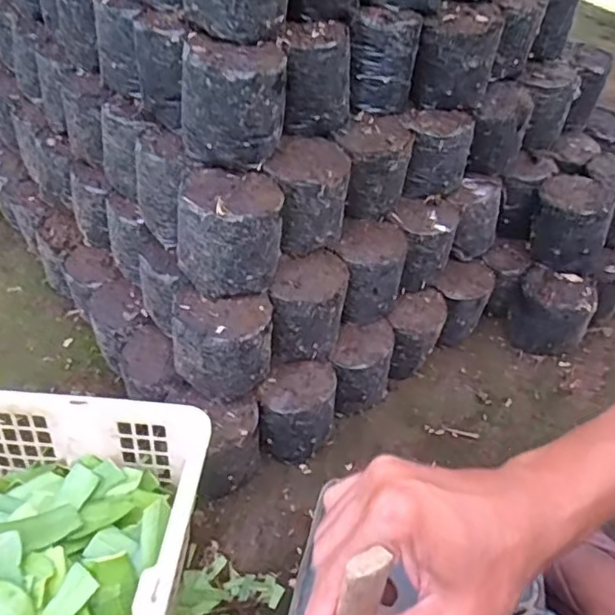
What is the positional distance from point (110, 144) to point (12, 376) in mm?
307

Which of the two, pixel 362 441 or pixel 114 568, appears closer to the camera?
pixel 114 568

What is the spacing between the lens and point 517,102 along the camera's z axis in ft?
2.33

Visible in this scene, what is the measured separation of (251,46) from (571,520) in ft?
1.52

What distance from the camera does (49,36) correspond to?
0.76 meters

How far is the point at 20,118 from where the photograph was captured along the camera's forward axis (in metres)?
0.80

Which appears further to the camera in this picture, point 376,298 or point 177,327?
point 376,298

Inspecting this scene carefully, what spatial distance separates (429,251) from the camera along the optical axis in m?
0.69

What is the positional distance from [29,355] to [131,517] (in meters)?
0.35

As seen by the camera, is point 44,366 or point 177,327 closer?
point 177,327

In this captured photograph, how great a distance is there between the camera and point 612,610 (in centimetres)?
47.9

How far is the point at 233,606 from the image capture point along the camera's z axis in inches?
21.08

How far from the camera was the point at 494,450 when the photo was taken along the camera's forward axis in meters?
0.68

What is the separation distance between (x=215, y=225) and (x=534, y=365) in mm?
490

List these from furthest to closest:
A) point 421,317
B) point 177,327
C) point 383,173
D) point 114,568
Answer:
point 421,317 → point 383,173 → point 177,327 → point 114,568

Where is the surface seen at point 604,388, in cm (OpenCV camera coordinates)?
(38.2, 10.4, 75.0)

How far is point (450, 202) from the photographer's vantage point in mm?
721

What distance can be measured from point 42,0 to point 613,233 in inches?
31.94

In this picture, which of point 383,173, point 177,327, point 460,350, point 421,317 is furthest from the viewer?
point 460,350

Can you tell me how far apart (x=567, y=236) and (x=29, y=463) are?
2.152 feet

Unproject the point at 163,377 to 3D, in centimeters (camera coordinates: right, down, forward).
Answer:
(-15.1, 7.4, 61.3)

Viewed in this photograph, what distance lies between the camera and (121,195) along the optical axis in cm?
66.9

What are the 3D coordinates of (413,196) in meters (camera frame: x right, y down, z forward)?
(0.129, -0.134, 0.707)
